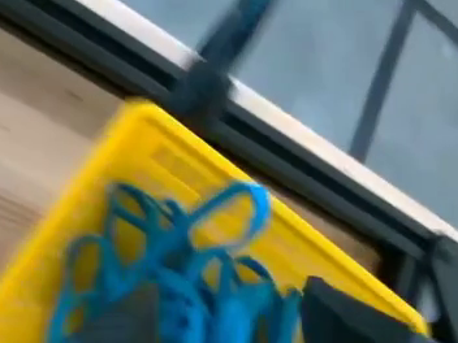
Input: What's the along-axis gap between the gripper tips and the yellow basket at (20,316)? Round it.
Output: 2 in
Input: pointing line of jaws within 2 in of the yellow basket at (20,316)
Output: nope
